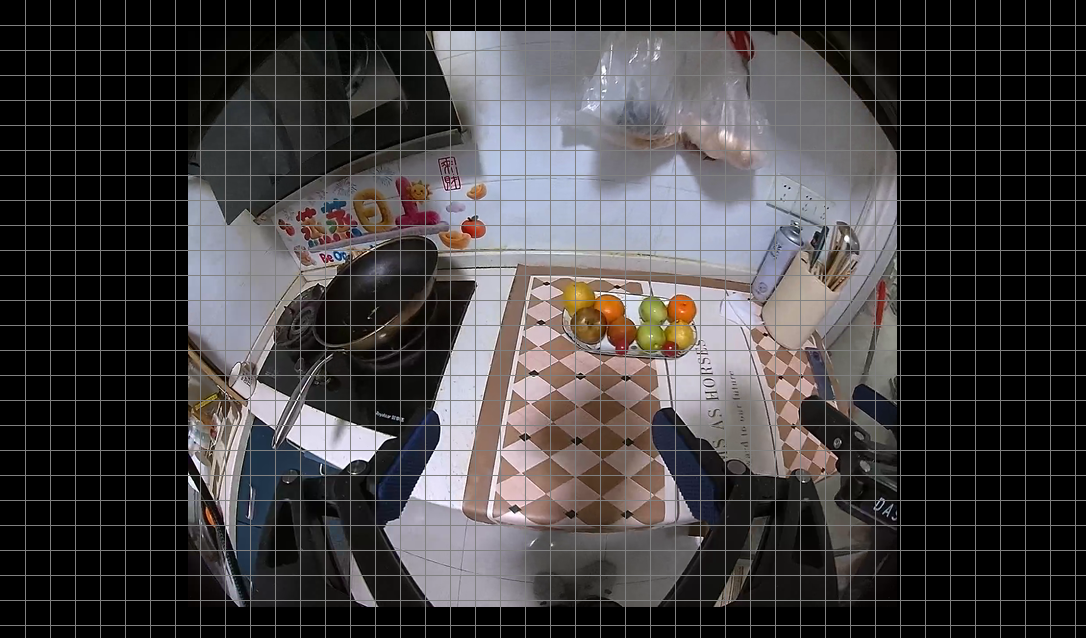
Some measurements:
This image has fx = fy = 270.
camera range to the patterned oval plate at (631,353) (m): 0.488
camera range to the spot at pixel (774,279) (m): 0.501
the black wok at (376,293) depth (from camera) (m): 0.551
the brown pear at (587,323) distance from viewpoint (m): 0.469
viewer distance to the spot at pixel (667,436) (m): 0.097
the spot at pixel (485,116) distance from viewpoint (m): 0.389
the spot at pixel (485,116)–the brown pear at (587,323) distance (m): 0.445
